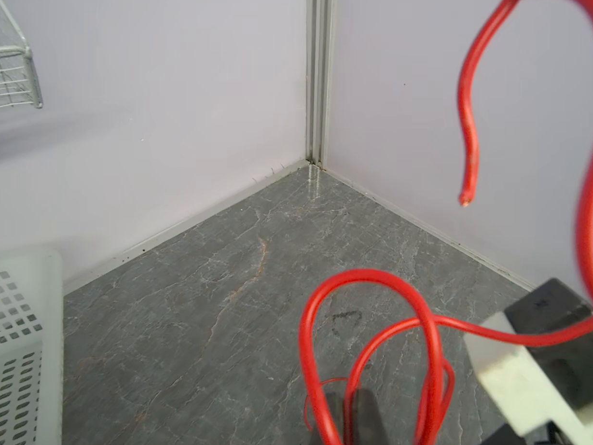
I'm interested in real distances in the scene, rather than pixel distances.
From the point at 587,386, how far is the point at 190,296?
43.9cm

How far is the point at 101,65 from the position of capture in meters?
0.43

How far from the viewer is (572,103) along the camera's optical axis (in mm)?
375

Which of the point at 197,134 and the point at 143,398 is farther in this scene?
the point at 197,134

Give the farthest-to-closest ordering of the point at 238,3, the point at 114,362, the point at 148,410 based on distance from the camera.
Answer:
1. the point at 238,3
2. the point at 114,362
3. the point at 148,410

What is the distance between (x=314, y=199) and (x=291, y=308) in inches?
9.15

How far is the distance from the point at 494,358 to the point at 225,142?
1.822ft

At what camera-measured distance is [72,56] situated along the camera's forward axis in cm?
40.6

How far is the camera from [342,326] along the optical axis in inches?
16.55

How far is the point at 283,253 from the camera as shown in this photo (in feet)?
1.70

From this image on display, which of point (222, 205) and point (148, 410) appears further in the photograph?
point (222, 205)

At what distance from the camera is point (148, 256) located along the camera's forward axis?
1.699ft

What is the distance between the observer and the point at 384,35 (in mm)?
529

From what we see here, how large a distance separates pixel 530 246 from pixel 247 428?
0.48 metres

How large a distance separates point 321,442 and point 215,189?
582 mm

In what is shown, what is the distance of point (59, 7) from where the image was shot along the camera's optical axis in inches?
14.97

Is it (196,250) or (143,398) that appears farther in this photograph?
(196,250)

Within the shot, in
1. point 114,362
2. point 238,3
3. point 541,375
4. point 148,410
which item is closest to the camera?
point 541,375

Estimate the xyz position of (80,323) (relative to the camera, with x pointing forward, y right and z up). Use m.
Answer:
(0.439, -0.261, -0.117)

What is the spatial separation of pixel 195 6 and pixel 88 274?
37.4 cm

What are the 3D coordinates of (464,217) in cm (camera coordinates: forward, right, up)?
(54.9, 30.5, 0.8)

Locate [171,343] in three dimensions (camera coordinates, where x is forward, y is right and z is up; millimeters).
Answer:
(415, -147, -137)

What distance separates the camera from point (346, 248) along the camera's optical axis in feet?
1.72
